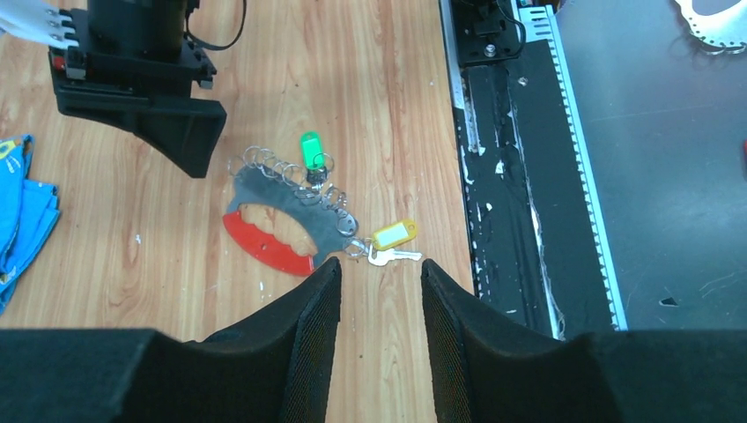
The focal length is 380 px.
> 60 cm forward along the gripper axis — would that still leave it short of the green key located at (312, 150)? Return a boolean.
False
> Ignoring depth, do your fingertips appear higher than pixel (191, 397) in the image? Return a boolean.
True.
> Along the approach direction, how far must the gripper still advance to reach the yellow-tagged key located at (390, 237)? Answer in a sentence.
Only counting the approach direction, the yellow-tagged key located at (390, 237) is forward of the fingertip plane by 0.149 m.
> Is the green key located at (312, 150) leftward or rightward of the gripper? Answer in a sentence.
From the hand's current position, the green key located at (312, 150) is to the left.
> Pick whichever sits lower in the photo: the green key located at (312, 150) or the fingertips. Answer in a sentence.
The fingertips are lower in the photo.
